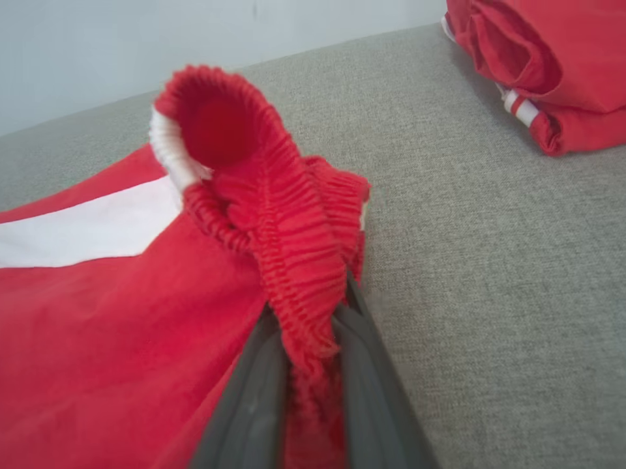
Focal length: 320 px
> Find the distance between point <433, 206> and the camera. In cm, please. Leave out the unit.
14.7
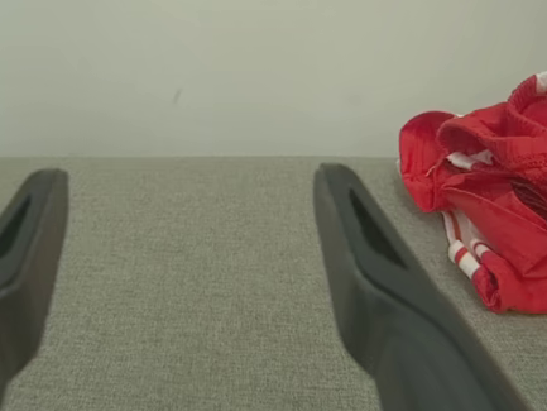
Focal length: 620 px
> Find the distance between point <514, 95> and the camera. In cm, please. Leave out the unit.
37.3
